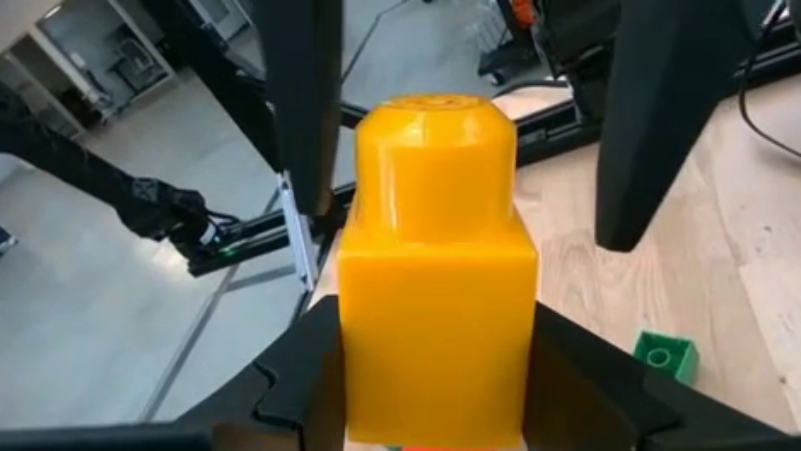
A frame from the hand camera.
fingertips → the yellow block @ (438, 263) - 3 cm
